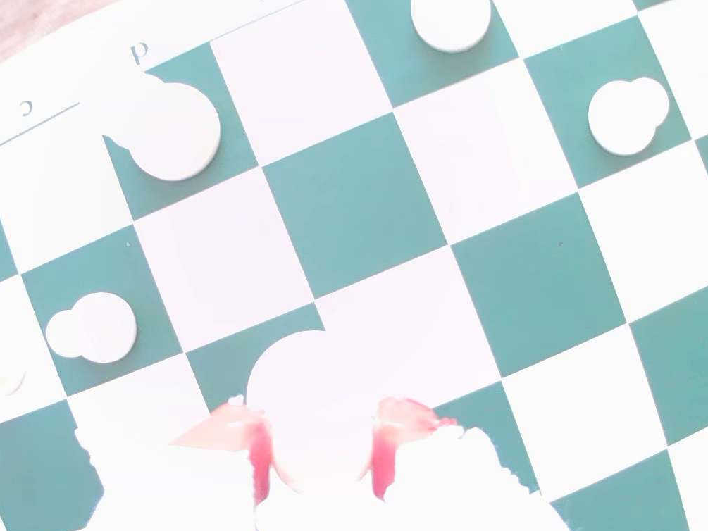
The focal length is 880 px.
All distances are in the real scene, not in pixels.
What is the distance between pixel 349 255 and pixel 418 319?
0.02 m

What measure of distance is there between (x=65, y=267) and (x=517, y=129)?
5.01 inches

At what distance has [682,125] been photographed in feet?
0.72

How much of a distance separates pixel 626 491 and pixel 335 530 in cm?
8.0

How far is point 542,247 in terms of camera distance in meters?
0.22

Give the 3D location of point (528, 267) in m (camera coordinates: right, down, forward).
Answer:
(0.045, 0.001, 0.221)

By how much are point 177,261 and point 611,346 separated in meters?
0.12

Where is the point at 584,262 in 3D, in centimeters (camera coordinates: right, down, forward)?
(6.0, -0.1, 22.0)

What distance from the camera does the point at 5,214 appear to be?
0.23 metres

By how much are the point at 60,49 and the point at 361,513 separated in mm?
153

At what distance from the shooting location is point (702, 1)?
0.712 feet

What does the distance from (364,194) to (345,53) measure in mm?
38

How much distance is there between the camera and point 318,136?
0.22 metres

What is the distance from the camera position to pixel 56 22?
229mm

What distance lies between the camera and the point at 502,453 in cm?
22.2

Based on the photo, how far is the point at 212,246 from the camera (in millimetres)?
226

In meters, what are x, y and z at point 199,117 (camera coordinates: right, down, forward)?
(-0.040, -0.039, 0.224)

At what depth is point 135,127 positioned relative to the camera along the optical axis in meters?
0.23
